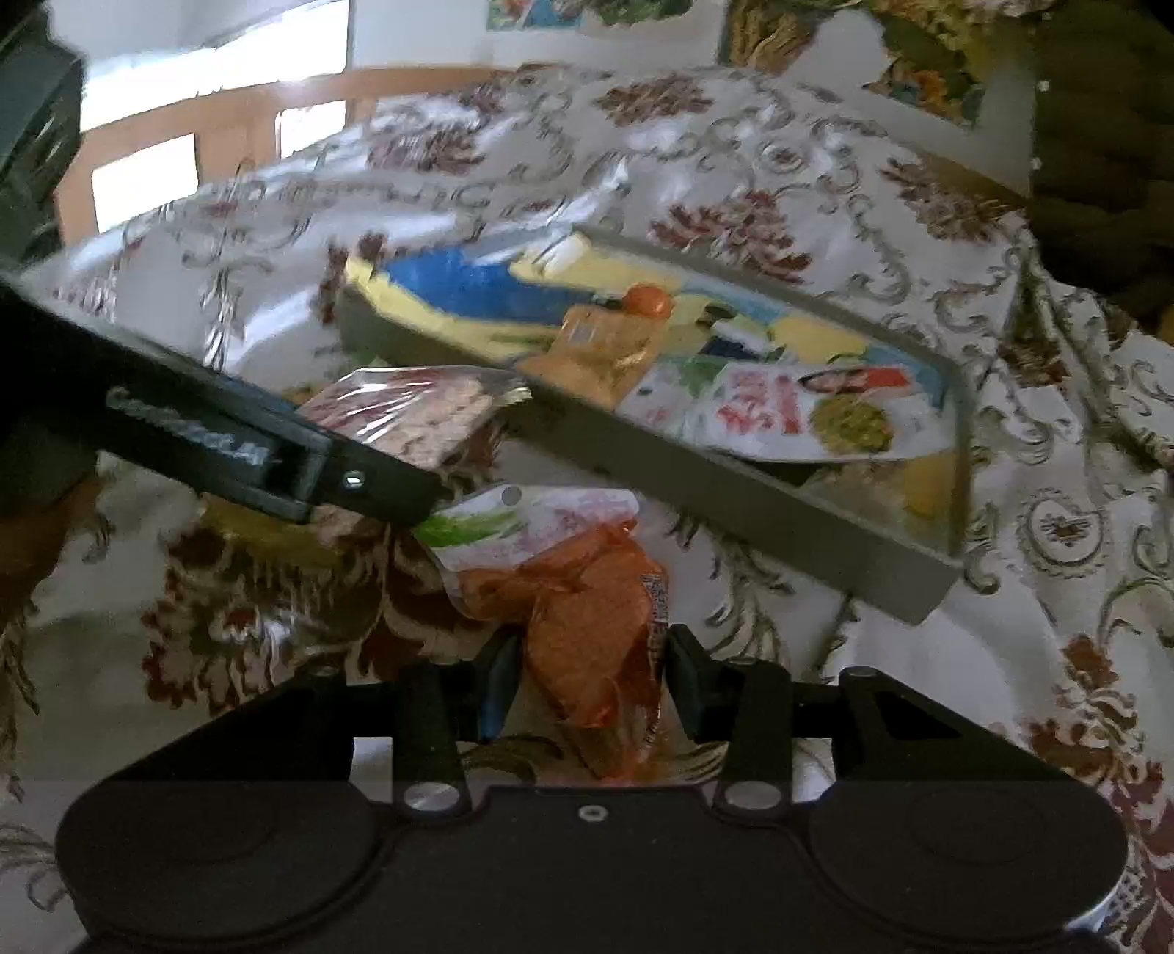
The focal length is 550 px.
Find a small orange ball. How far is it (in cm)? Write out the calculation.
Pixel: (646, 299)
Opposite edges: (624, 295), (673, 306)
Apparent span = √((673 - 624)² + (306 - 295)²) = 50 px
True span ≈ 3.4 cm
Depth = focal length · true span / apparent span = 550 · 3.4 / 50 = 37.4 cm
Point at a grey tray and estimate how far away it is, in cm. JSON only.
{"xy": [862, 558], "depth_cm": 19.1}
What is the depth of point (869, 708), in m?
0.073
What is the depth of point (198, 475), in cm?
8.2
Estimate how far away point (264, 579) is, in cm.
18.3
